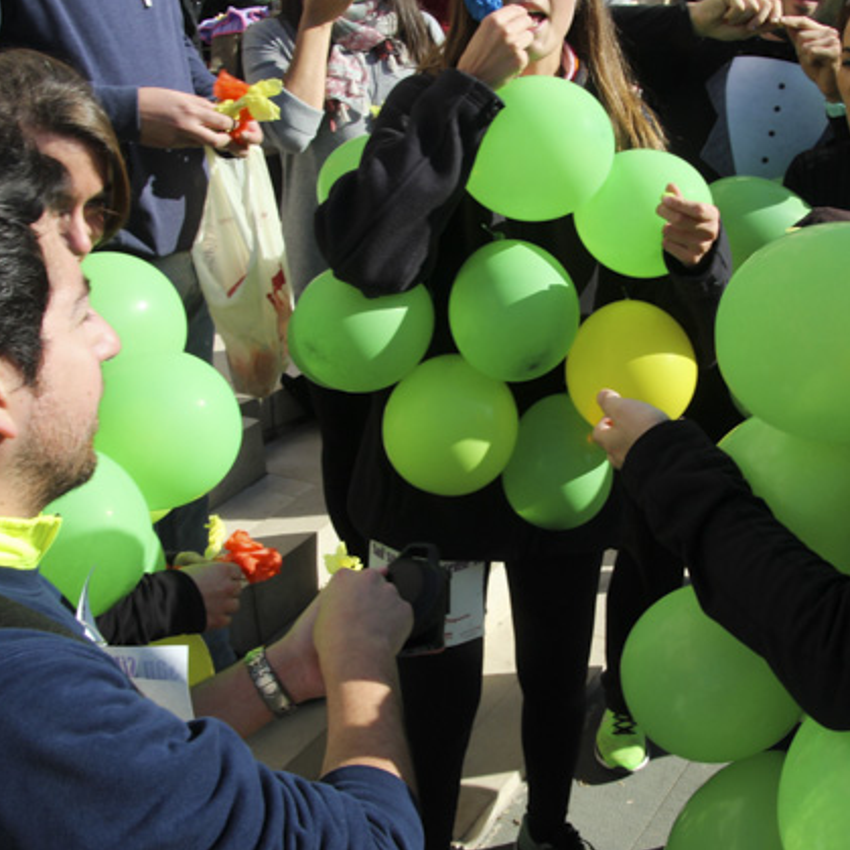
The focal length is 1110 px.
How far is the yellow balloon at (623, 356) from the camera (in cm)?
187.9
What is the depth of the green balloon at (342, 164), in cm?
206.2
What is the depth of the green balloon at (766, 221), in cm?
210.2
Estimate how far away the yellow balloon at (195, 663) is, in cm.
194.2
